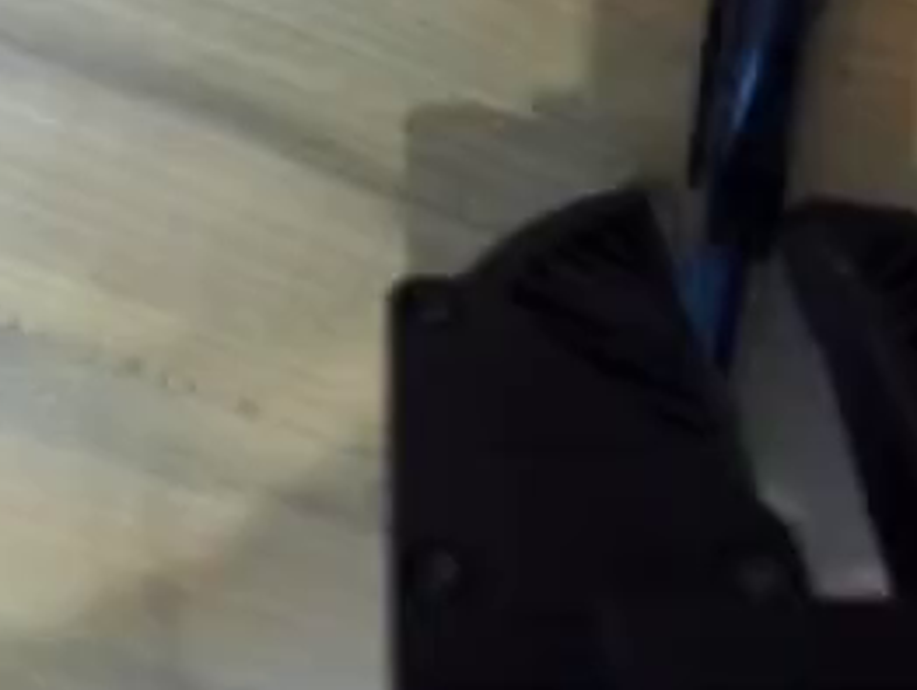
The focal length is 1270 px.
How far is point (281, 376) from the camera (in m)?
0.21
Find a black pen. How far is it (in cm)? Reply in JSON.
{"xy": [747, 96], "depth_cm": 20.4}
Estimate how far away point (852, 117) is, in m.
0.20
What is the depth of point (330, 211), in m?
0.20
